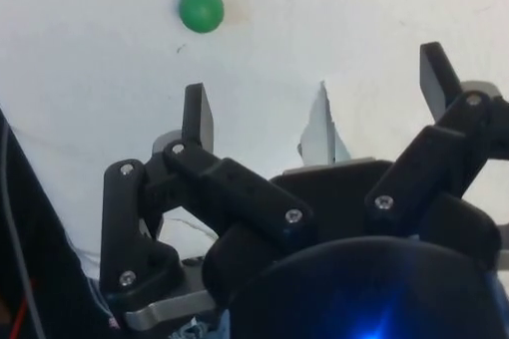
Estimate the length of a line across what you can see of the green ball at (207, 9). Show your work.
Physical size ≈ 4.1 cm
Opposite edges: (179, 9), (223, 9)
Size in pixels = 223 - 179 = 44 px
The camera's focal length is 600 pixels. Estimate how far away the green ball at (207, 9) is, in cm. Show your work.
Distance from the camera = focal length * physical size / size in pixels = 600 * 4.1 / 44 = 55.9 cm
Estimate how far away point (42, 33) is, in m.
0.637
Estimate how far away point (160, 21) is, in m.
0.617
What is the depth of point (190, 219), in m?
0.831
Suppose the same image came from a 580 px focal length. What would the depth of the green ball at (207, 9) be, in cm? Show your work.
Distance from the camera = focal length * physical size / size in pixels = 580 * 4.1 / 44 = 54.0 cm
